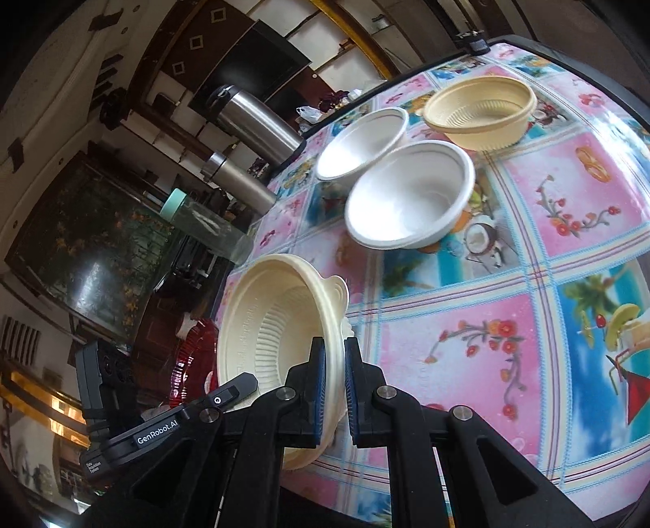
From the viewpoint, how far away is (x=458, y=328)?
0.537 feet

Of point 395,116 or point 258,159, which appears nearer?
point 395,116

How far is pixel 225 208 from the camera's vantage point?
199.1 cm

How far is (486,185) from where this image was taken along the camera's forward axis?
0.20m

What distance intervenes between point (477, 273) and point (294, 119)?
2.69 meters

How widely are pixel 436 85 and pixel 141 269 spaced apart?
3.40 m

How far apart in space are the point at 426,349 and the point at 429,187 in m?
0.16

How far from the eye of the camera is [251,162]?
2763mm

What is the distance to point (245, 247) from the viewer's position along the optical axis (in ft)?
1.61

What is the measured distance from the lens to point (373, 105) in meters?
0.48

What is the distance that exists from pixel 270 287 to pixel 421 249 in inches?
5.47

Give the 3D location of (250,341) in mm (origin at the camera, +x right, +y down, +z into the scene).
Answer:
(-71, 54, 206)

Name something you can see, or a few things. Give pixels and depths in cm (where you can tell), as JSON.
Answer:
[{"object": "red plate", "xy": [194, 365], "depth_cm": 38.7}, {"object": "glass jar", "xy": [204, 220]}]

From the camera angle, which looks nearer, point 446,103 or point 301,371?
point 301,371

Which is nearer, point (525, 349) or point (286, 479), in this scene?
point (525, 349)

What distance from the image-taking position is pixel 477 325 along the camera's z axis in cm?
15.5

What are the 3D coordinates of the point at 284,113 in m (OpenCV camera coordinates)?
(-0.494, -1.733, 2.167)

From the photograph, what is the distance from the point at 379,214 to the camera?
25.0 cm
